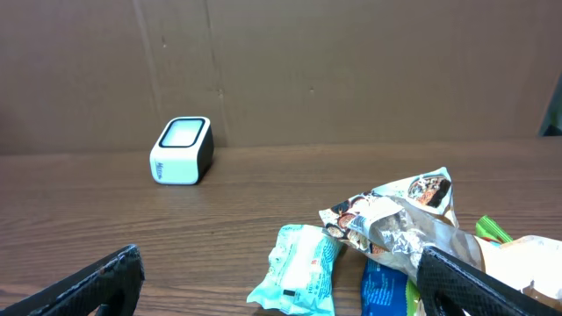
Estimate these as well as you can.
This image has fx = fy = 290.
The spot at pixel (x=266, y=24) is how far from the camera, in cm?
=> Around 54cm
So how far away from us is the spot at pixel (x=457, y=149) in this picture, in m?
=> Around 0.56m
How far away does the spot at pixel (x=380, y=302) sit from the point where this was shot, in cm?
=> Around 24cm
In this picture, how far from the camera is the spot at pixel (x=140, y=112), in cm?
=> Around 63cm
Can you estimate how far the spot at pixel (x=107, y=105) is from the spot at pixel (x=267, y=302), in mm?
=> Around 583mm
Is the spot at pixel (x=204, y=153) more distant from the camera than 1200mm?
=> No
